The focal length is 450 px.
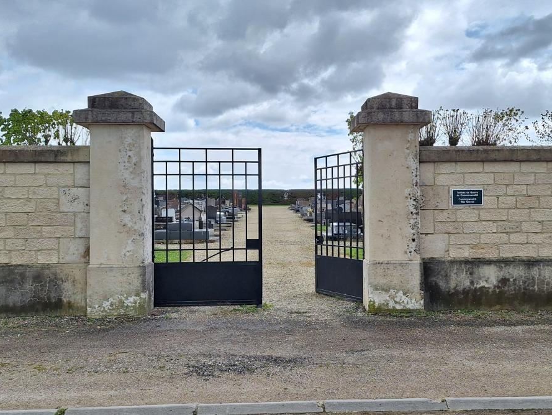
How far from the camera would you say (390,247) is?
276 inches

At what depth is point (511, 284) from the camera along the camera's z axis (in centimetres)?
722

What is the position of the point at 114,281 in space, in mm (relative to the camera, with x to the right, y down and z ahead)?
(-2404, 1100, 6732)

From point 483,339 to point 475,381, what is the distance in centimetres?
155

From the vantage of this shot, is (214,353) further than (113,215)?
No

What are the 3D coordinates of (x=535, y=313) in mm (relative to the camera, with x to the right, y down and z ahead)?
(4018, 1645, 7108)

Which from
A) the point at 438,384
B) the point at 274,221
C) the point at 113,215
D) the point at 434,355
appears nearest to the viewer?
the point at 438,384

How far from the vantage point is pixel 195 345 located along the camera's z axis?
219 inches

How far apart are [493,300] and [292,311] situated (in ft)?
10.4

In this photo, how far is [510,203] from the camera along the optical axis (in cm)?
717

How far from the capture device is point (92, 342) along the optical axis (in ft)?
18.7

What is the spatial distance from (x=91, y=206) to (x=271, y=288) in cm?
400

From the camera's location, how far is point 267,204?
6599cm

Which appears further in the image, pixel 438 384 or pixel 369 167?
pixel 369 167

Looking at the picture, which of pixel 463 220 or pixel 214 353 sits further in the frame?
pixel 463 220

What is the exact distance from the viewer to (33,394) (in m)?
4.14

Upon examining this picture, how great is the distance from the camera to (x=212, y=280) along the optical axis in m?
7.31

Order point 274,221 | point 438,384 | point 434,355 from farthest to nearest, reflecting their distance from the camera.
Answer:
1. point 274,221
2. point 434,355
3. point 438,384

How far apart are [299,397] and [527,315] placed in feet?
15.4

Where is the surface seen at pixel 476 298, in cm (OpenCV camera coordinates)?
(315, 143, 719)

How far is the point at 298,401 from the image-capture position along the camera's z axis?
3925mm

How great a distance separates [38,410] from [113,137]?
4.06 m

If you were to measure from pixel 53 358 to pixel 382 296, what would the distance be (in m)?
4.57
